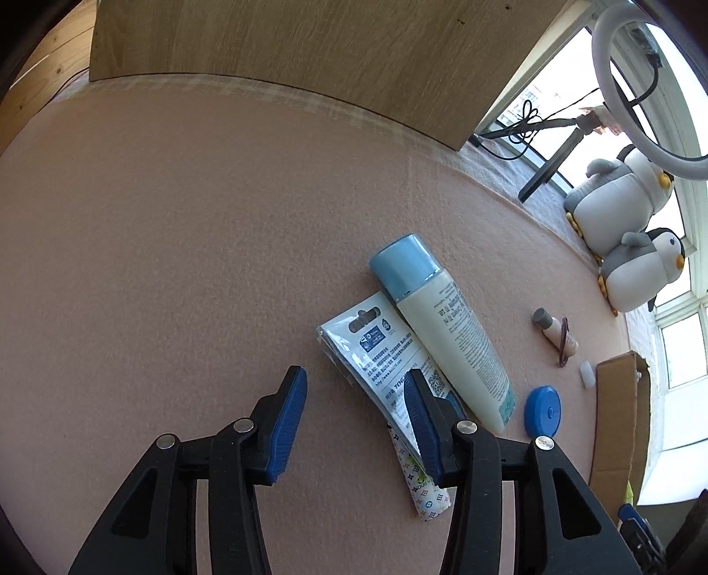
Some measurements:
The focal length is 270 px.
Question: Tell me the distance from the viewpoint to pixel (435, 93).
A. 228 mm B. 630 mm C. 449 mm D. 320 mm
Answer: A.

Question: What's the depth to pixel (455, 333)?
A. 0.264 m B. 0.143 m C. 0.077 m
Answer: B.

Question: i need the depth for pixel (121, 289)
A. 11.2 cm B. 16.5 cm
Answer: A.

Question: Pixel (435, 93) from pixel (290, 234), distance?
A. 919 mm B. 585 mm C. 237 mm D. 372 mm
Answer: C.

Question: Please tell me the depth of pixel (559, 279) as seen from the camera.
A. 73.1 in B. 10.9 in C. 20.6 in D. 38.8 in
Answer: B.

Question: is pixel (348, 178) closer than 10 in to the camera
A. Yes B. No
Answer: A.

